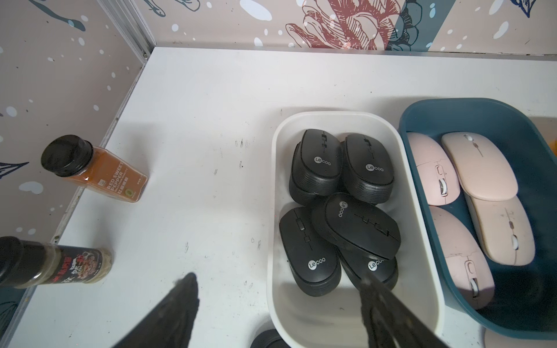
At what distance from the camera does the black mice @ (355, 229) appear?
Around 8.4 in.

What's the z-distance of the spot at (471, 12) from the camera?
Around 14.3 in.

The spot at (493, 73) or the spot at (78, 261), which one's closer?
The spot at (78, 261).

I'd like the distance from the camera to the spot at (330, 301).
Around 9.2 in.

What is the depth value of the spot at (449, 143)?
Around 11.2 in.

am i right that the spot at (255, 132) is further from camera than the spot at (224, 260)
Write 1 for yes and 0 for no.
1

